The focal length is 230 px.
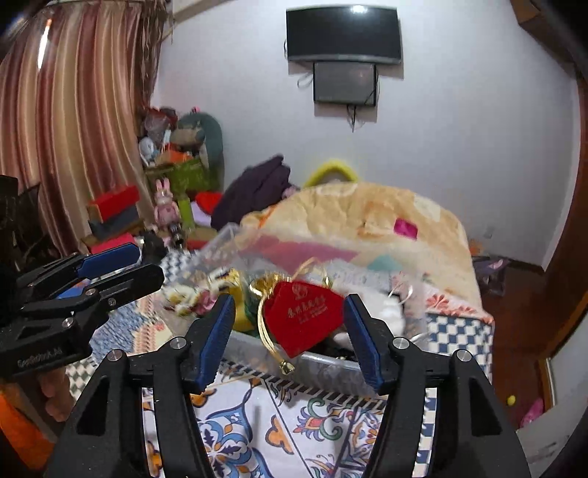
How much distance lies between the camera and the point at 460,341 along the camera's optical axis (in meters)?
0.205

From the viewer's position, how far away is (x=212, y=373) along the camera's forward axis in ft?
0.240

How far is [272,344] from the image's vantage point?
0.160 metres

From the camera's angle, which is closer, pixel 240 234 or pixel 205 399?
pixel 205 399

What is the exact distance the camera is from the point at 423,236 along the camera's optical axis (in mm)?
640

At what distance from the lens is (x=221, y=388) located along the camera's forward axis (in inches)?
7.67

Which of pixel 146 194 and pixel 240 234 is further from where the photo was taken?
pixel 146 194

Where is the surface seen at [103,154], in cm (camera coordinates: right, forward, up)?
(-140.2, 121.5, 68.4)

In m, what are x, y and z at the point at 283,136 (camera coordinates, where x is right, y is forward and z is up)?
(-0.026, 1.500, 0.769)

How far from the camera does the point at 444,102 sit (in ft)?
3.155

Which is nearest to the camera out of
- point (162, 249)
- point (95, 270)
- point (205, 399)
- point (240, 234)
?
point (95, 270)

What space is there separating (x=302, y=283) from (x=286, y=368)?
74mm

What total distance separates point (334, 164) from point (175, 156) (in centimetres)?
111.0

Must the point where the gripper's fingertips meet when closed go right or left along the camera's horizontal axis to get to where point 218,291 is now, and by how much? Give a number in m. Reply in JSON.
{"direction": "left", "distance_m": 0.061}

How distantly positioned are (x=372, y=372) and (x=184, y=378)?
65 millimetres

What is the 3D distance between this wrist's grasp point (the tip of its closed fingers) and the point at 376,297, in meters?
0.095

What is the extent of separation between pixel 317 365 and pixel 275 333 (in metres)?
0.041

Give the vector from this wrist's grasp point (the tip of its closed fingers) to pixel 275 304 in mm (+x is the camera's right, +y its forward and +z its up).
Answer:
(-10, 52, -13)

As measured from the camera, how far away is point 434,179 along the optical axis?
125.6 cm

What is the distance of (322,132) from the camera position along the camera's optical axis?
54.92 inches

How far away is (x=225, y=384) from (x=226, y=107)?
6.010 ft

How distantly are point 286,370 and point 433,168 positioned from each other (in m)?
1.562

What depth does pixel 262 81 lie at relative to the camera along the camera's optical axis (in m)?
1.320

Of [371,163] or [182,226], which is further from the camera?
[371,163]

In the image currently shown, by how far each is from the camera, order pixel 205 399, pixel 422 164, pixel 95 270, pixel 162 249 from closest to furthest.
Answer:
pixel 95 270 < pixel 205 399 < pixel 162 249 < pixel 422 164

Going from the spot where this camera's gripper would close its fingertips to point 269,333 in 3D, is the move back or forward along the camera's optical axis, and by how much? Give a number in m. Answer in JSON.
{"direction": "forward", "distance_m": 0.041}

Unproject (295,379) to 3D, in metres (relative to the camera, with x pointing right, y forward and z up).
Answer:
(0.008, 0.193, -0.131)
